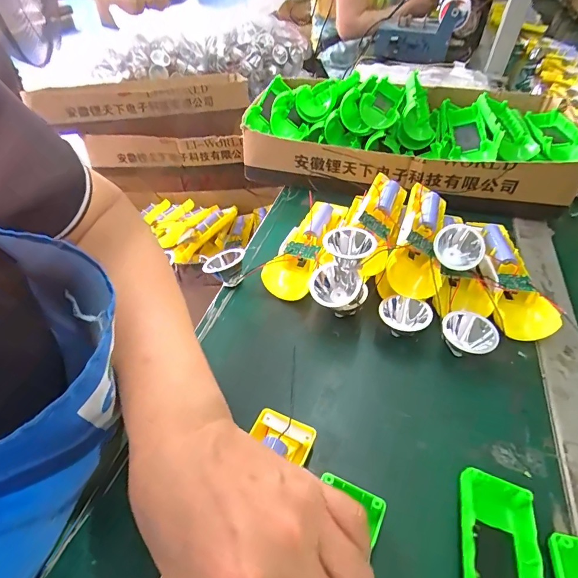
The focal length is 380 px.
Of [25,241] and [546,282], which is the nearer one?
[25,241]

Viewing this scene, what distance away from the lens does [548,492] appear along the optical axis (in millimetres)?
253

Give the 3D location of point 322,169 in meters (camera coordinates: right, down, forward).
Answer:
(0.044, -0.155, 0.498)

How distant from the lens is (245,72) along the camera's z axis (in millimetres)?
1031

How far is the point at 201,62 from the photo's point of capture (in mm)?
1027

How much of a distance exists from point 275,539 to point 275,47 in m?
1.174

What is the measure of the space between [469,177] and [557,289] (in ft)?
0.522

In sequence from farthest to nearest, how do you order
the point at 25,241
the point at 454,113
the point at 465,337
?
1. the point at 454,113
2. the point at 465,337
3. the point at 25,241

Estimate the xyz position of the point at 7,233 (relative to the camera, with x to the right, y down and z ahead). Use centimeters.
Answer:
(-13.3, -2.6, 18.1)

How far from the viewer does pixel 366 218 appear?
385mm

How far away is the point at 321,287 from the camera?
13.22 inches

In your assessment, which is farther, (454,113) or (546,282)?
(454,113)

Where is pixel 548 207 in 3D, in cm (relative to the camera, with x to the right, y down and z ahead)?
(31.1, -9.8, 46.0)

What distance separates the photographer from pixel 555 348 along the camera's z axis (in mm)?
339

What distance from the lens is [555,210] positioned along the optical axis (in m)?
0.460

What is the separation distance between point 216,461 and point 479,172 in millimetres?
429

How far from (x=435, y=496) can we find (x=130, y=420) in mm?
202

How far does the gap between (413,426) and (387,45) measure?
3.661 feet

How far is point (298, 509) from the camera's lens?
0.168 meters

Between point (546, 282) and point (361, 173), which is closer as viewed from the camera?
point (546, 282)

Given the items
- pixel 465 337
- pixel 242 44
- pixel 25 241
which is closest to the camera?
pixel 25 241

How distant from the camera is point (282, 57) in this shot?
104.5 cm

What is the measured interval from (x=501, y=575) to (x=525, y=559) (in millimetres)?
52
